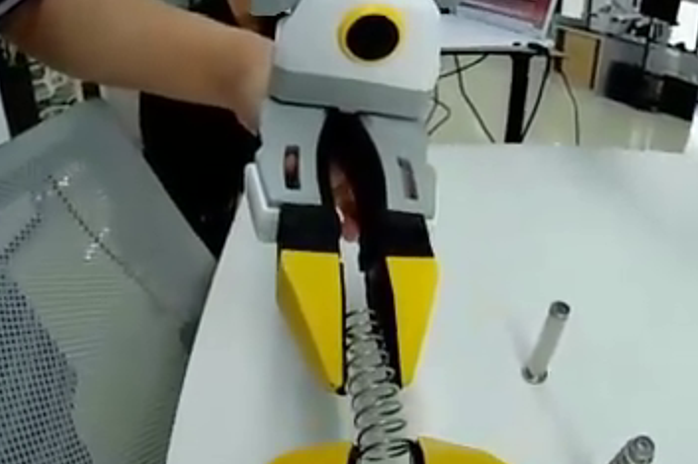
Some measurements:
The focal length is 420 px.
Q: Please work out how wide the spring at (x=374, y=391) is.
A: 1.6 cm
